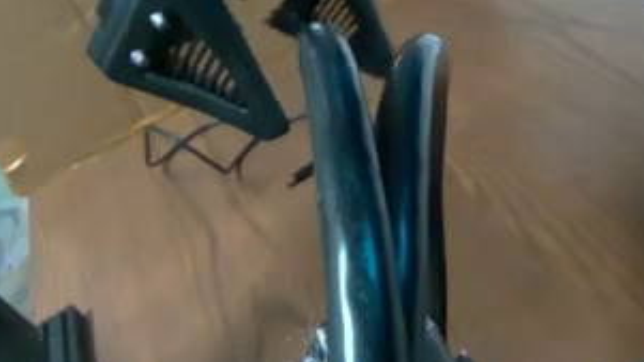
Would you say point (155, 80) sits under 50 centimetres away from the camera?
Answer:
yes
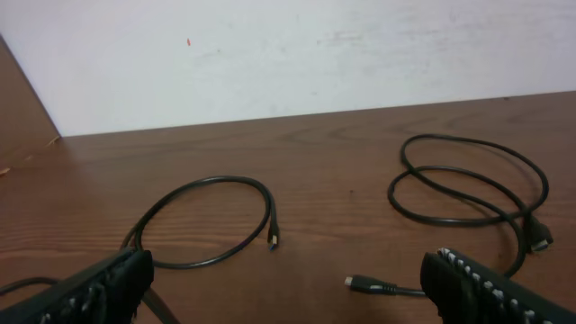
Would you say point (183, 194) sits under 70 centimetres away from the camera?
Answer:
yes
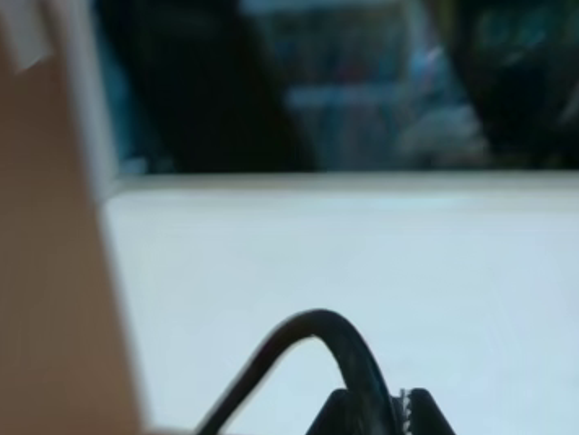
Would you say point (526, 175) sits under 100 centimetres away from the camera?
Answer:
yes
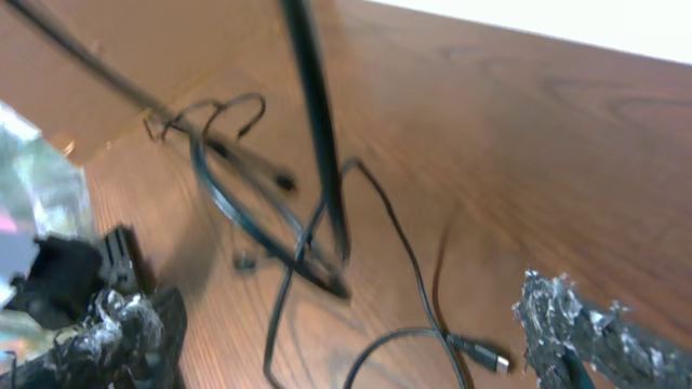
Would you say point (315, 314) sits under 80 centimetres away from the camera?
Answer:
yes
